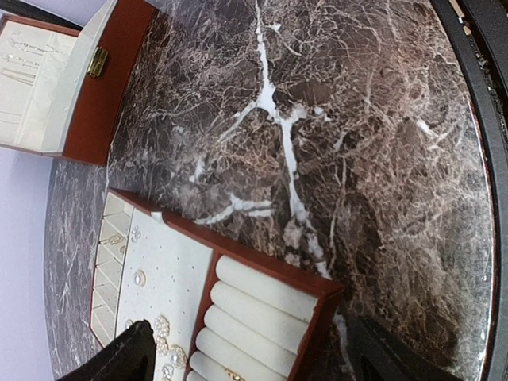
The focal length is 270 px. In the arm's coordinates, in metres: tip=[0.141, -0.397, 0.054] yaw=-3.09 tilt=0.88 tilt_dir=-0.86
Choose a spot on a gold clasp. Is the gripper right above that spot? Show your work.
Gold clasp: pixel (98, 63)
Where the gripper would land: (281, 324)
Error right in the picture ≈ -0.207 m
Error up in the picture ≈ 0.238 m
Picture right, in the arm's axes = (cos(yaw), sin(yaw)) = (cos(-3.09), sin(-3.09)) = (-0.999, -0.052)
Picture up, in the arm's axes = (-sin(yaw), cos(yaw)) = (0.052, -0.999)
Move = error right × picture right + error up × picture up = -0.207 × (-0.999, -0.052) + 0.238 × (0.052, -0.999) = (0.219, -0.227) m
Target = tip + move = (0.141, -0.397) + (0.219, -0.227) = (0.360, -0.624) m
Length of the move = √(0.219² + (-0.227)²) = 0.315 m
Lined up (within 0.02 m)? 0.315 ≥ 0.02, so no
